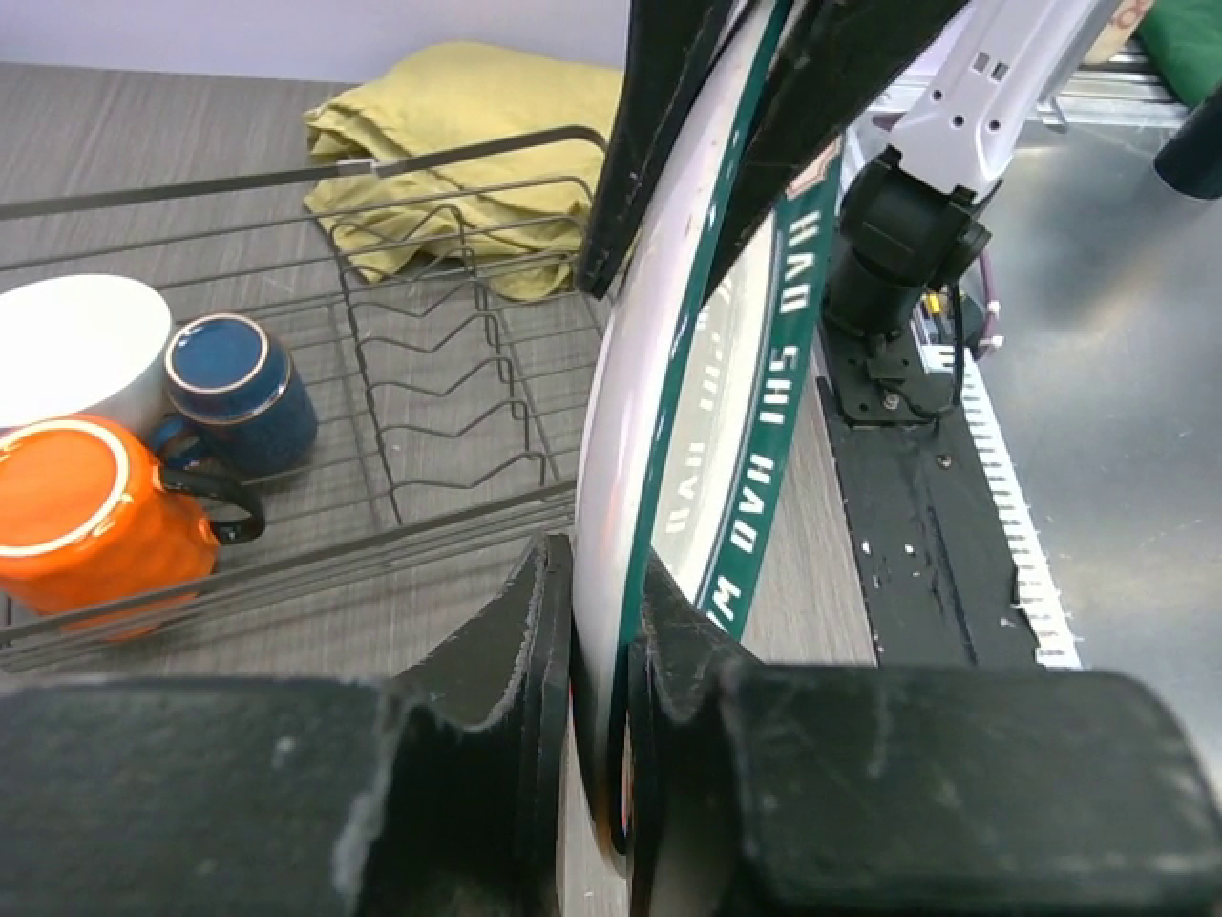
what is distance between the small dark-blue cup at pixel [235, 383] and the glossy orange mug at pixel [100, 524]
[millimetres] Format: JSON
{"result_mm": 90}
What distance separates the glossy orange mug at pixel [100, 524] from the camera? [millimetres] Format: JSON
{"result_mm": 321}
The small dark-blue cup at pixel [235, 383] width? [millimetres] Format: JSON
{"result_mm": 59}
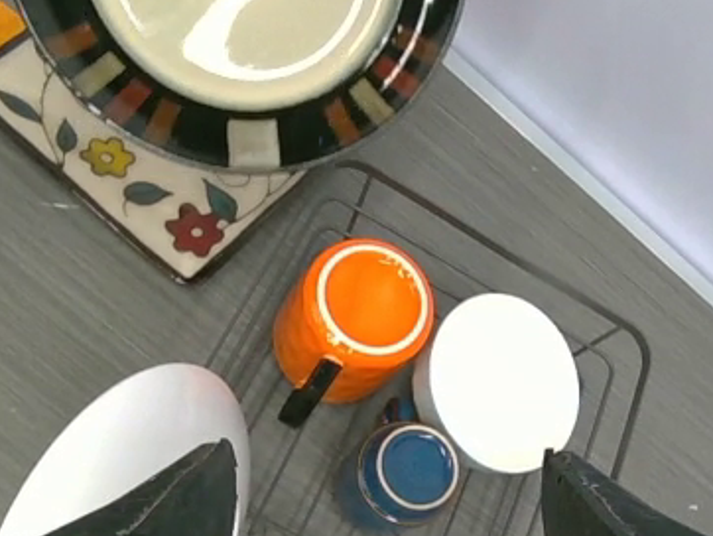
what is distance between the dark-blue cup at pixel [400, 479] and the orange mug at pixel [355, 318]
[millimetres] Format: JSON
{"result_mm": 98}
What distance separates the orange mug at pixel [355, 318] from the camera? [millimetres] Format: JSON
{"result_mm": 456}
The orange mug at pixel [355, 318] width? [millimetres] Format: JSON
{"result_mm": 78}
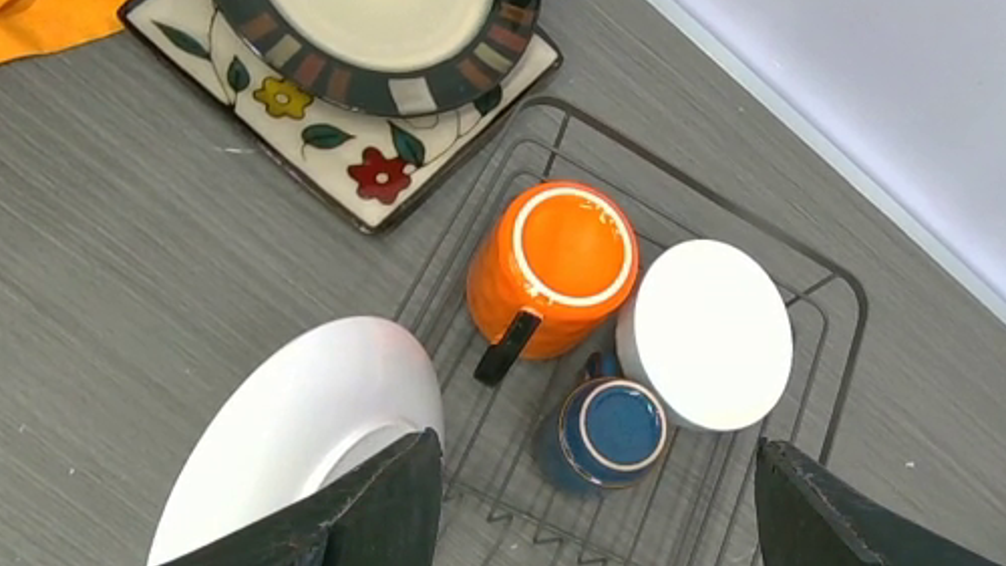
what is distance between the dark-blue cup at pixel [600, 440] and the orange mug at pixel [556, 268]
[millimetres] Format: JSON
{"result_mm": 96}
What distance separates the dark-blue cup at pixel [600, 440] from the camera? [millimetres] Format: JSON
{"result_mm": 422}
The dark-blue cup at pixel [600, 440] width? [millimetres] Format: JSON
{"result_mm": 60}
